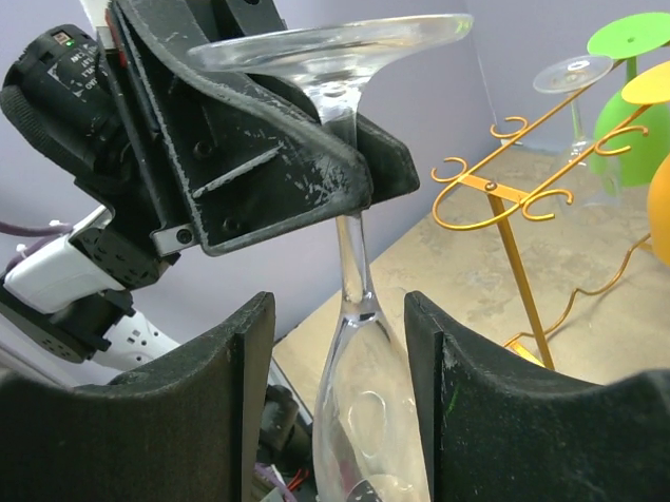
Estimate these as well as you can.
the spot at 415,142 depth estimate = 89.3 cm
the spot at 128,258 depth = 28.5 cm
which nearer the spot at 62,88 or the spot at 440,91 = the spot at 62,88
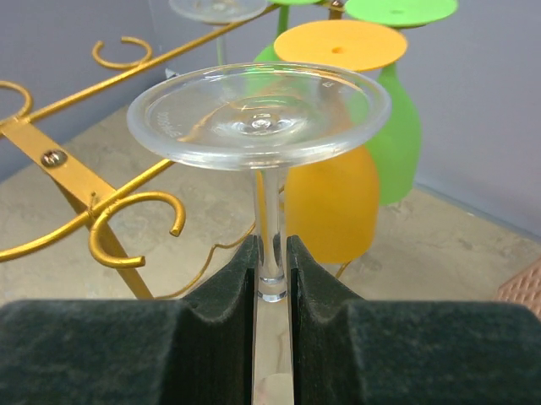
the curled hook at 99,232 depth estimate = 11.7 cm
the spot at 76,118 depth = 65.6 cm
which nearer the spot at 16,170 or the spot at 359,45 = the spot at 359,45
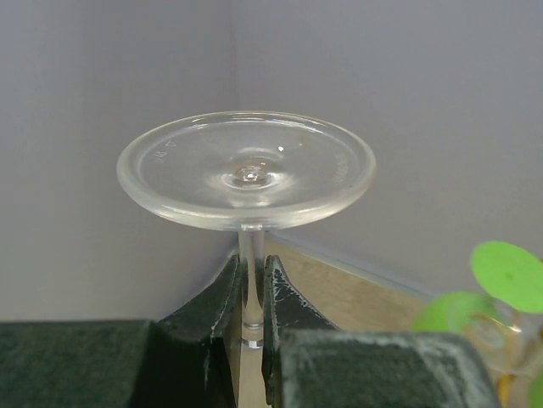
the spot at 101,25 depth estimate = 37.4 cm
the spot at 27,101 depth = 33.5 cm
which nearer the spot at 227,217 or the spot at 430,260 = the spot at 227,217
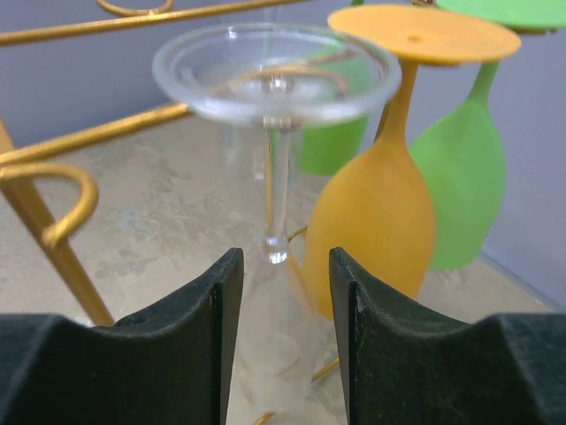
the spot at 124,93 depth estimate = 64.9 cm
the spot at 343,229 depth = 18.3 cm
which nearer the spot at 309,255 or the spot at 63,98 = the spot at 309,255
